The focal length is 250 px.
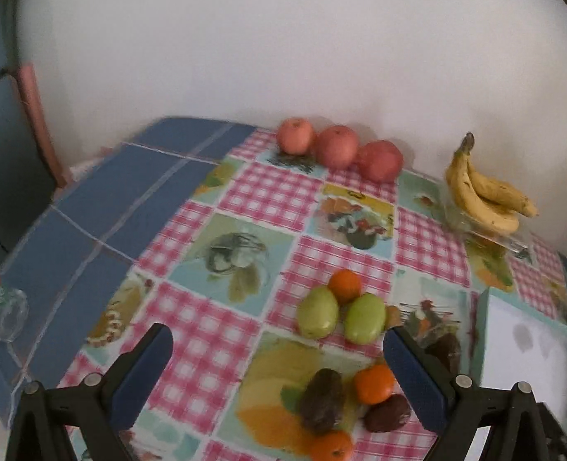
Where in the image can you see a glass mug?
[1,316]

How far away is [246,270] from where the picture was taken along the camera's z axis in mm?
284

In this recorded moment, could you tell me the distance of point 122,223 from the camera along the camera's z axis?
0.318 meters

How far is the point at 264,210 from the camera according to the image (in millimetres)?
346

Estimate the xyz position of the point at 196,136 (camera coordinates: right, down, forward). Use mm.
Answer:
(-184, -204, 496)

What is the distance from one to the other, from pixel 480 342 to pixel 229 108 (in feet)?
2.042

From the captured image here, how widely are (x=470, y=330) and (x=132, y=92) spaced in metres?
0.904

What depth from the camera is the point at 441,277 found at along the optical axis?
0.287 meters

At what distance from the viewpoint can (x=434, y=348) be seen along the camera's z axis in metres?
0.215

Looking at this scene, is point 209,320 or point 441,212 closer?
point 209,320

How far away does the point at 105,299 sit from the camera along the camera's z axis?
23.7 cm

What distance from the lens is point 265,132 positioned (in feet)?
1.685

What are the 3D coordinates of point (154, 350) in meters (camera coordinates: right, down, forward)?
(-0.049, 0.045, 0.080)

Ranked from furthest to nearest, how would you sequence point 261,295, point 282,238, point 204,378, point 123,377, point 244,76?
1. point 244,76
2. point 282,238
3. point 261,295
4. point 204,378
5. point 123,377

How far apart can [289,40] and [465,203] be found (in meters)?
0.417

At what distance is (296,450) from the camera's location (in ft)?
0.519

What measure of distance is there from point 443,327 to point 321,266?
172 millimetres

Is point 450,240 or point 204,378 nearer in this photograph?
point 204,378
